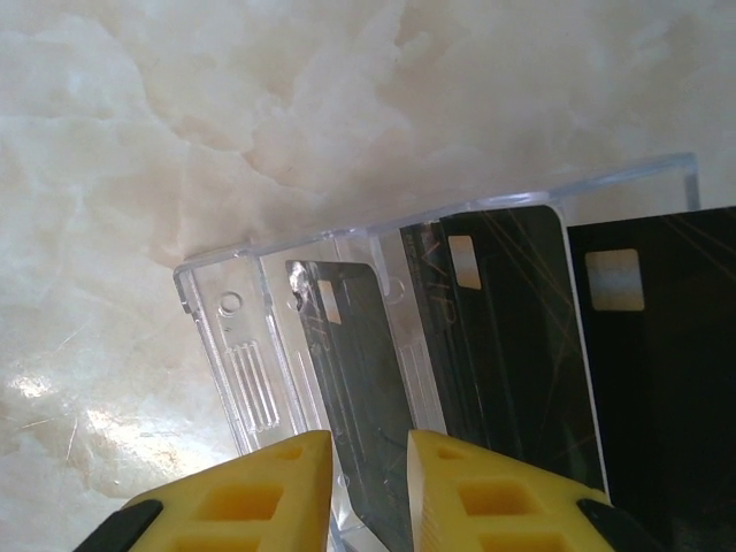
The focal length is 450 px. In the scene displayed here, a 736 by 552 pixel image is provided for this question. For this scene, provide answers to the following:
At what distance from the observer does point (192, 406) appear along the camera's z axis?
160mm

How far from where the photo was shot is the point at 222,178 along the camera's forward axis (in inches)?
5.90

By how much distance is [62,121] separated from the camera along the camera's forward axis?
0.140 metres

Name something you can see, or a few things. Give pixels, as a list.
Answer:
- ribbed clear plastic tray (231, 346)

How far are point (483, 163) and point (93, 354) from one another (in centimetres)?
15.1

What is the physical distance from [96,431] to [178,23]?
0.139 m

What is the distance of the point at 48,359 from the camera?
15.1cm

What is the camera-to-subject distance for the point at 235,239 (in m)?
0.153

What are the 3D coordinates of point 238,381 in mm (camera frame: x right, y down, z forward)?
(-46, 36, 161)

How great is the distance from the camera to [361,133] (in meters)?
0.154

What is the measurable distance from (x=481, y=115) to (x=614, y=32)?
0.190 feet

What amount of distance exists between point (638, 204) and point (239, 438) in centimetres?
17.4

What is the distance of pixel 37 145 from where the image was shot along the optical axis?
5.53 inches

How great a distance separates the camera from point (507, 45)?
0.156 metres

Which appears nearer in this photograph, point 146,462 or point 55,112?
point 55,112

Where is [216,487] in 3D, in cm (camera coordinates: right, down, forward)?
(-2.3, 3.2, 6.9)
